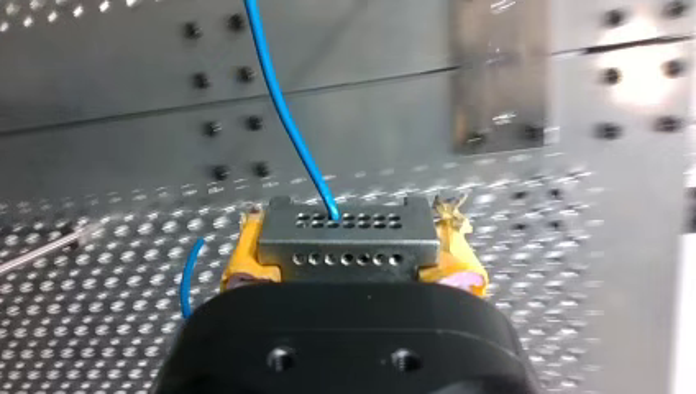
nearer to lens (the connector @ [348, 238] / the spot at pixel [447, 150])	connector @ [348, 238]
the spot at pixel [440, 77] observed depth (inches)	12.1
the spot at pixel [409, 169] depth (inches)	12.5
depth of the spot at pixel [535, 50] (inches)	11.6
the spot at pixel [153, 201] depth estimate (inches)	14.1
